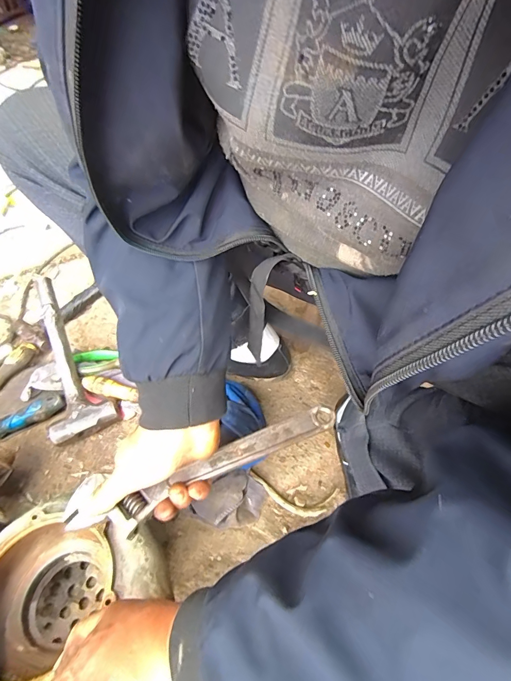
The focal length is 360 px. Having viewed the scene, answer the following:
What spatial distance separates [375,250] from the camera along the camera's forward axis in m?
0.174

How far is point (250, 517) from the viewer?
1.613 feet

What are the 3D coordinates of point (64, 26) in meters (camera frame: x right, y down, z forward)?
(-0.067, -0.111, 0.126)

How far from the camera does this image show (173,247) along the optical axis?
0.922 feet

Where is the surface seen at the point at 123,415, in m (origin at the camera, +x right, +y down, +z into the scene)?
(-0.222, 0.127, 0.602)

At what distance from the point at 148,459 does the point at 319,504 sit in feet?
1.000

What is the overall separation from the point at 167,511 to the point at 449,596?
287 mm

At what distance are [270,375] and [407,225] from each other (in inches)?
18.64

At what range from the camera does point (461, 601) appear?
10.5 cm

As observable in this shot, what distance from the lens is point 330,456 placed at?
559 millimetres

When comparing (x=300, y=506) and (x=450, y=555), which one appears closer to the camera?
(x=450, y=555)

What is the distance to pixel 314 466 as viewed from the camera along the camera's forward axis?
55.1 cm

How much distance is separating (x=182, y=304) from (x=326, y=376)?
0.410m

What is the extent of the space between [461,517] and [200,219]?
237 mm

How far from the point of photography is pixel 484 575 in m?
0.104

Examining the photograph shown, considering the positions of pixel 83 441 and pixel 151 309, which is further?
pixel 83 441

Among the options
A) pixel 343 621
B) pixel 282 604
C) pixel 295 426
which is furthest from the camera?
pixel 295 426

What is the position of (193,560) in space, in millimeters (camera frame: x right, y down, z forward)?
(-82, 291, 474)

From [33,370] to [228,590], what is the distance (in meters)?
0.623

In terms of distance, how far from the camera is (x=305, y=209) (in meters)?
0.199

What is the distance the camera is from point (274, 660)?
14.7 cm

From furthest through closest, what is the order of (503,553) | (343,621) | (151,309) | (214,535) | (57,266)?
(57,266)
(214,535)
(151,309)
(343,621)
(503,553)

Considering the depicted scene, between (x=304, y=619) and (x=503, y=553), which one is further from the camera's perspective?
(x=304, y=619)
